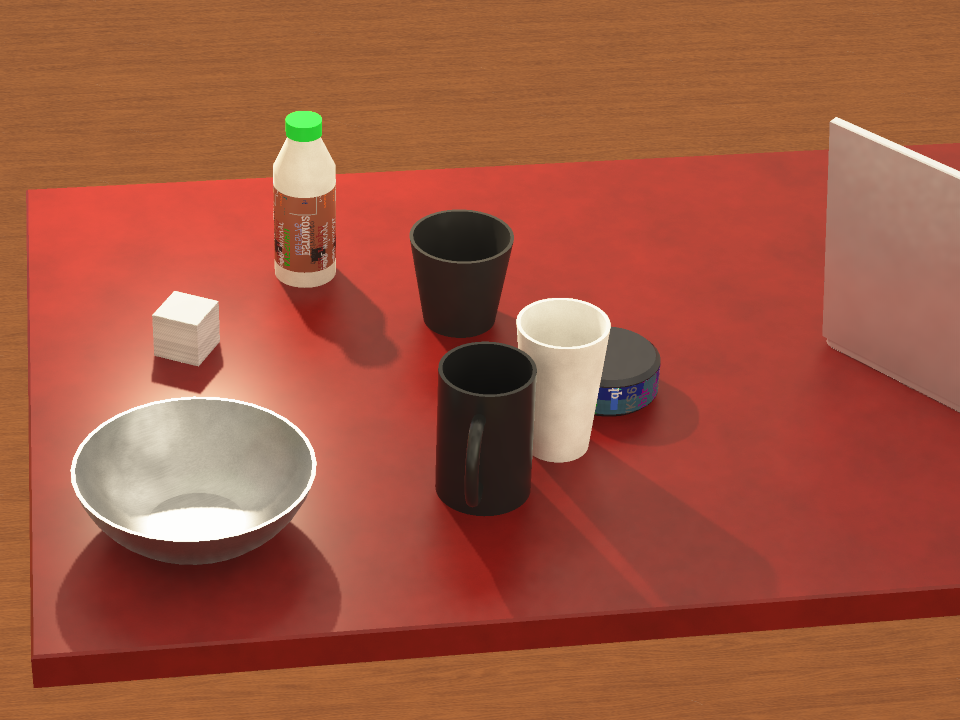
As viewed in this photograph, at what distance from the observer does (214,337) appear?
202.7cm

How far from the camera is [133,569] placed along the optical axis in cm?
179.2

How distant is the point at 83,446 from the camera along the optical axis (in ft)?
5.975

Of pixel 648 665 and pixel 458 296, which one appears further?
pixel 648 665

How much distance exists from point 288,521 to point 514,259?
46.1cm

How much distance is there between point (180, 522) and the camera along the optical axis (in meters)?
1.833

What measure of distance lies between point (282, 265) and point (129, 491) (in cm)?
32.9

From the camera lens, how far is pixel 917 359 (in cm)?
199.0

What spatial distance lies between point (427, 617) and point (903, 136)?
2.418 metres

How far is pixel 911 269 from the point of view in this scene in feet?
6.376

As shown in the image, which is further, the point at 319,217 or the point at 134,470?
the point at 319,217

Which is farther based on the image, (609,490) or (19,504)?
(19,504)

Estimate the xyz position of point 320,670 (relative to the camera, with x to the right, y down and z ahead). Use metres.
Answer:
(-0.184, 0.359, 2.887)

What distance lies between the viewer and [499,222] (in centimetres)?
205.8

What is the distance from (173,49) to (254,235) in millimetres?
2063

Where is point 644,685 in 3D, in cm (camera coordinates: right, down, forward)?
(19.0, 37.6, 288.2)

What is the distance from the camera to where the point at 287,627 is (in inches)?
68.67
